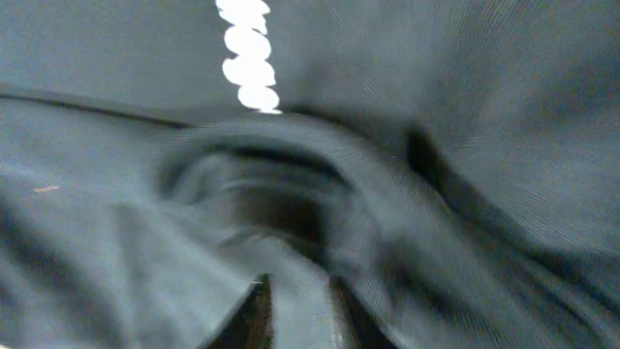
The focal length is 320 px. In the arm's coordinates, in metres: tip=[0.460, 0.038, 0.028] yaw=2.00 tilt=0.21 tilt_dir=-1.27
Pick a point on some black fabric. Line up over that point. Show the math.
Black fabric: pixel (424, 183)
Going straight down, the gripper lands at: (327, 220)
Offset right in the image ≈ 0.036 m
Offset up in the image ≈ 0.020 m
Image right, in the arm's axes = (cos(yaw), sin(yaw)) = (cos(2.00), sin(2.00)) = (-0.416, 0.909)
Image up, in the arm's axes = (-sin(yaw), cos(yaw)) = (-0.909, -0.416)
Move = offset right · image right + offset up · image up = 0.036 · (-0.416, 0.909) + 0.020 · (-0.909, -0.416) = (-0.033, 0.024) m
Goal = tip + move = (0.460, 0.038) + (-0.033, 0.024) = (0.427, 0.062) m
Distance to move = √((-0.033)² + 0.024²) = 0.041 m
Lined up before the move (within 0.02 m)? 0.041 ≥ 0.02, so no
